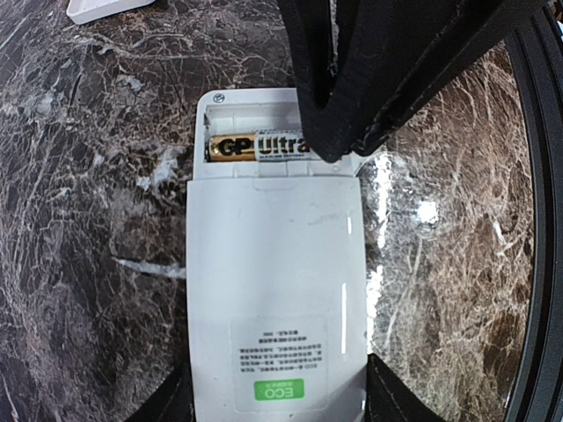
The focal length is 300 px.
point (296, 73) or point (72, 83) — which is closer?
point (296, 73)

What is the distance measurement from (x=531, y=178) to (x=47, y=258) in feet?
0.74

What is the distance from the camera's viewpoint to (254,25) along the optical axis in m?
0.12

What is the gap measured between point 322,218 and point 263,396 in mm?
57

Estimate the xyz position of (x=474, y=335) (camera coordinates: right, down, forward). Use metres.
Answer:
(0.083, 0.051, 0.099)

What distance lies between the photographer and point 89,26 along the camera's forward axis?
0.12 metres

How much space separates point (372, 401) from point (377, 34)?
3.83 inches

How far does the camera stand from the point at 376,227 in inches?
4.17

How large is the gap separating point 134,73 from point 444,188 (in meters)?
0.14

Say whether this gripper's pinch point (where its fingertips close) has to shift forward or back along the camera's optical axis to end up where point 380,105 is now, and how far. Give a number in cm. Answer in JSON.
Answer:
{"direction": "back", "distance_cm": 3.1}

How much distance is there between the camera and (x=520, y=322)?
0.10 metres

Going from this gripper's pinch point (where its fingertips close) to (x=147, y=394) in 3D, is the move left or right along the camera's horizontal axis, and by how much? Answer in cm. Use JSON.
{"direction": "left", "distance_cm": 5.1}

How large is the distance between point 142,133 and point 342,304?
0.10m

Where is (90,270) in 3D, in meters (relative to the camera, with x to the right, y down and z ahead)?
(-0.071, 0.023, 0.101)

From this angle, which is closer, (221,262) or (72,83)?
(221,262)

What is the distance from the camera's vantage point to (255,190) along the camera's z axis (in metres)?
0.09

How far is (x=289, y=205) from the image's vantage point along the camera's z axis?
8.9 centimetres

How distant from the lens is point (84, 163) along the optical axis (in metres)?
0.11

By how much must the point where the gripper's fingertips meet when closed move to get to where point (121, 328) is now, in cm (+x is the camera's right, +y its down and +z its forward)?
(-5.9, -1.1, 0.5)

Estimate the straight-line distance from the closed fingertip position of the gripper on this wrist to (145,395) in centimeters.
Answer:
5.4

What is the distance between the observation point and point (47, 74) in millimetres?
116

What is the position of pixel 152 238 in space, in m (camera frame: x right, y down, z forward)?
(-0.044, 0.010, 0.104)

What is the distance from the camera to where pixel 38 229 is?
103mm

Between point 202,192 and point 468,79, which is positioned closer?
point 202,192

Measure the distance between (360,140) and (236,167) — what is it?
1.51 inches
